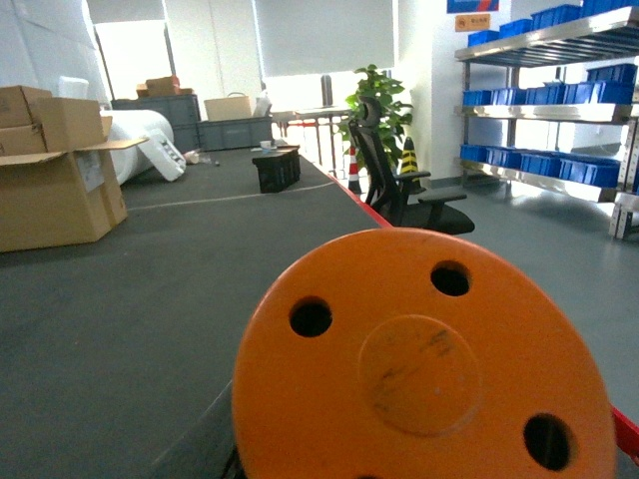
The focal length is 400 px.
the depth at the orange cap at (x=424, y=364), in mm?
roughly 68 mm

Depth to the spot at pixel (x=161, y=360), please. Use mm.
roughly 565 mm

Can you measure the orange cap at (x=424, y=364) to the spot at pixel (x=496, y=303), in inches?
roughly 0.7 in

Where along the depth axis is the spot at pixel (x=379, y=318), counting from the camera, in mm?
roughly 73 mm

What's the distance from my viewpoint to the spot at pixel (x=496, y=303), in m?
roughly 0.072 m

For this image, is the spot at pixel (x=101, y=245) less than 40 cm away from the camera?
no

